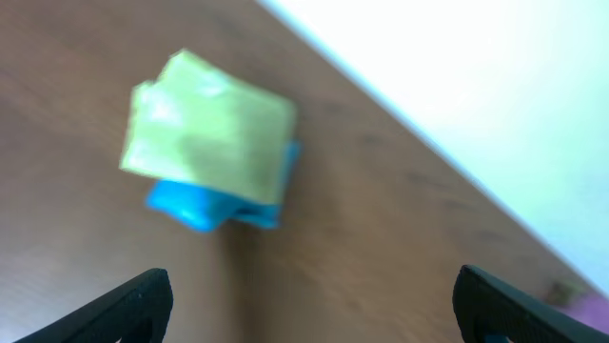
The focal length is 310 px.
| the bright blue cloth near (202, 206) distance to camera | 32.5 centimeters |
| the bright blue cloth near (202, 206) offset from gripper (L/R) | Left 11.0 centimeters |
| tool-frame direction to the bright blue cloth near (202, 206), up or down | Down |
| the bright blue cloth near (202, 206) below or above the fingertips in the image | Above |
